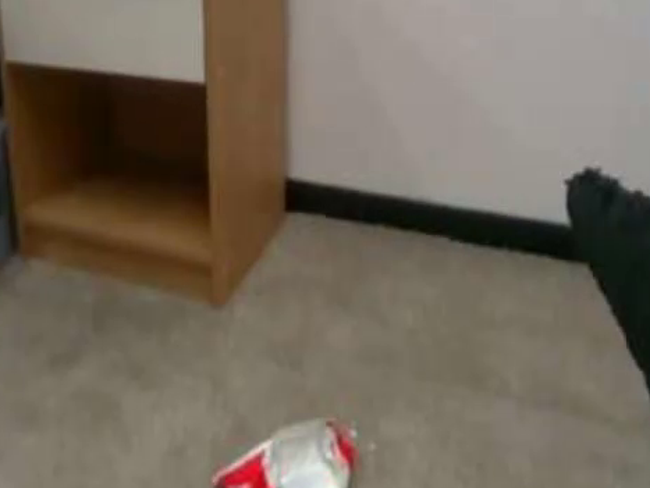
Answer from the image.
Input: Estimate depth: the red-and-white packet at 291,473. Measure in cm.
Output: About 76.8 centimeters.
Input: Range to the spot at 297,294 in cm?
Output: About 110.0 centimeters.
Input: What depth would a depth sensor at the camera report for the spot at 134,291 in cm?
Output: About 108.1 centimeters.
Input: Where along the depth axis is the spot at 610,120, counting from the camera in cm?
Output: About 114.2 centimeters.
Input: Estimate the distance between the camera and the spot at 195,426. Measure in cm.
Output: About 85.8 centimeters.
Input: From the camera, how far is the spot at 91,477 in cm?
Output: About 77.6 centimeters.
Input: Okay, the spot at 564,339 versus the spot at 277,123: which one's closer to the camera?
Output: The spot at 564,339.
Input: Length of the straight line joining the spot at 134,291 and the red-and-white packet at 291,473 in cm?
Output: About 43.5 centimeters.
